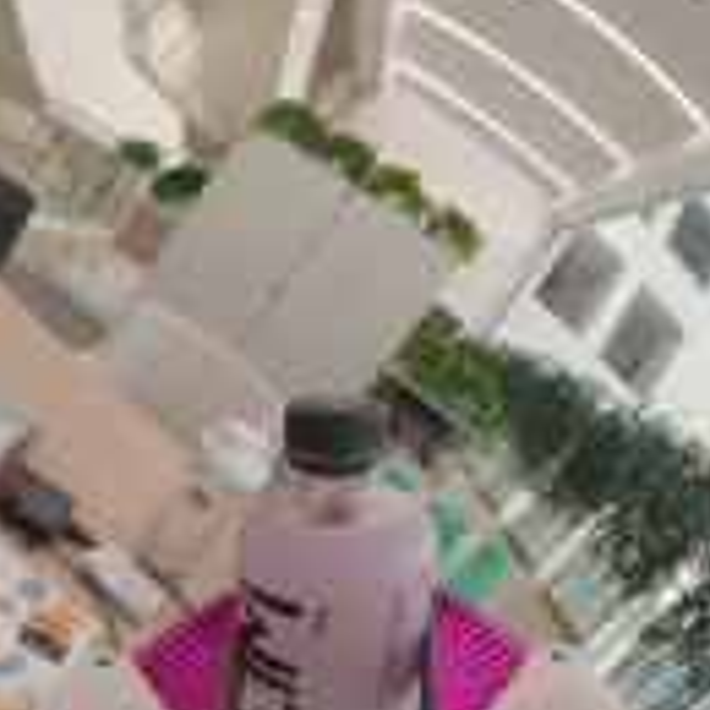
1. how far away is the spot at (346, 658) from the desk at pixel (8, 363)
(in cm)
Around 82 cm.
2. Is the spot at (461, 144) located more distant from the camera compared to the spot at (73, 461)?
Yep.
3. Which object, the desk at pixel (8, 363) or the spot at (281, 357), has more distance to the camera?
The spot at (281, 357).
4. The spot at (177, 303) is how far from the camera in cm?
Around 260 cm.
